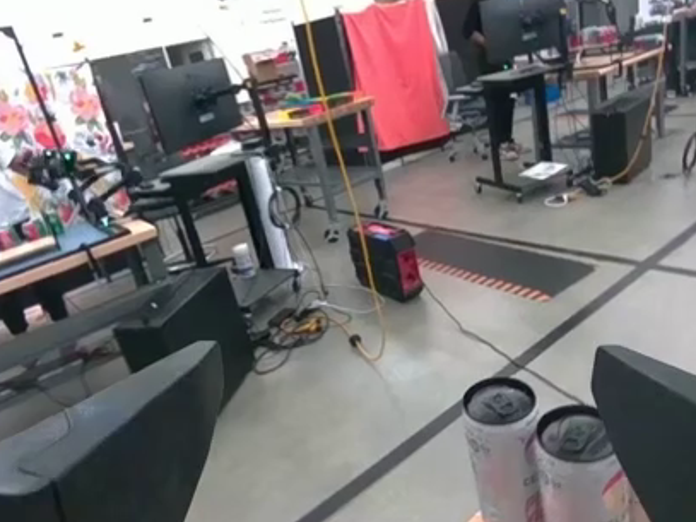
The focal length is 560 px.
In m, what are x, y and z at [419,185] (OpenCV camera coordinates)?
(0.693, -0.724, 5.350)

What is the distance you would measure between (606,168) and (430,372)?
2.641 m

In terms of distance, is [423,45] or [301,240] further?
[423,45]

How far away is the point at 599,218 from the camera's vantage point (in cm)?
367.5

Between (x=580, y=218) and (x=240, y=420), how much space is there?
2.625 metres

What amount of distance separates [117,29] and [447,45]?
313.9 centimetres

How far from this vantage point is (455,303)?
10.054 ft

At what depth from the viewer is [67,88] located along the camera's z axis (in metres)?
3.615

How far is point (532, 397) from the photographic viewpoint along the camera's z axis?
40.2 centimetres

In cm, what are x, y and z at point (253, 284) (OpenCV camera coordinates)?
(-59.4, 15.2, 352.1)

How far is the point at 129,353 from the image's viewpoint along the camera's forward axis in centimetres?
231.7

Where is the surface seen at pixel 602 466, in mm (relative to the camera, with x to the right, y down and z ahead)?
(157, 127, 335)

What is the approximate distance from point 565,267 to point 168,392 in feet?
10.904

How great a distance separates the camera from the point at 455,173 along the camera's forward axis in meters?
5.433

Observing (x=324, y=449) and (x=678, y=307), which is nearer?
(x=324, y=449)

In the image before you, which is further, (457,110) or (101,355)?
(457,110)

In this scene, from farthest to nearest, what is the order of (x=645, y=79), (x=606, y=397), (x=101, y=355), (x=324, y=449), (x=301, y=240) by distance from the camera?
(x=645, y=79), (x=301, y=240), (x=101, y=355), (x=324, y=449), (x=606, y=397)

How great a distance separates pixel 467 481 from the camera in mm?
1864

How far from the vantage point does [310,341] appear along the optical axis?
9.995 ft

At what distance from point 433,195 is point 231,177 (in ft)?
7.162

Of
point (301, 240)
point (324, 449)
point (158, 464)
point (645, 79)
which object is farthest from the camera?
point (645, 79)

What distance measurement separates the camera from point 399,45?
218.87 inches

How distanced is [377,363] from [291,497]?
0.862 m
